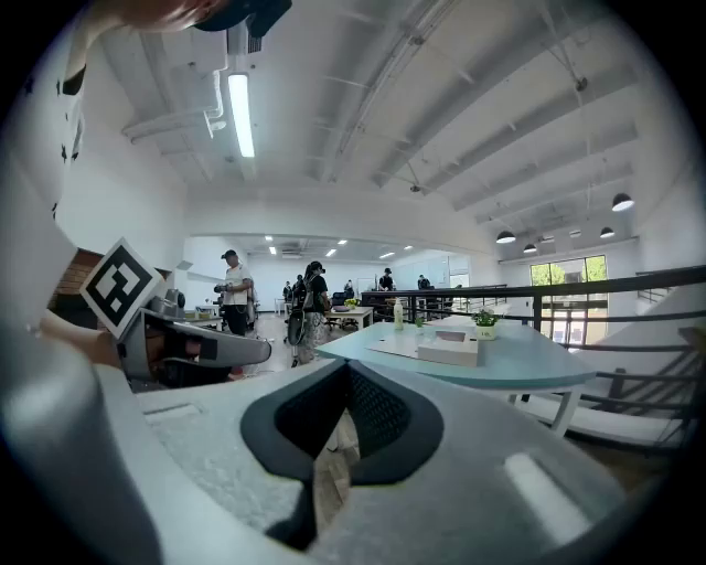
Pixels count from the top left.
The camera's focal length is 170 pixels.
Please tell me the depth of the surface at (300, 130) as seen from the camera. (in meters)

2.076 m

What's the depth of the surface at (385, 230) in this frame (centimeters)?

377.7 cm

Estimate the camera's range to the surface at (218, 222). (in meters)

2.586 m

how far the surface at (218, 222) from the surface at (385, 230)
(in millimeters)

3520 mm

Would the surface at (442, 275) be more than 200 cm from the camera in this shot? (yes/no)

yes

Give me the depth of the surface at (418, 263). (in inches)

226.5 in

